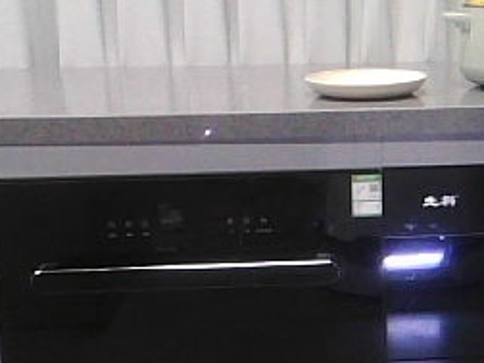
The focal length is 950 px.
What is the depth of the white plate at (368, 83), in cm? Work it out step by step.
Physical size ≈ 17.6 cm
Endpoints: (308, 83), (421, 83)
Apparent size = 421 - 308 = 113 px
Distance from the camera = focal length * physical size / apparent size = 950 * 17.6 / 113 = 148.0 cm
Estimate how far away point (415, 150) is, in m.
1.40
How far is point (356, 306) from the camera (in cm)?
145.7
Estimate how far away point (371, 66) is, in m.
1.95
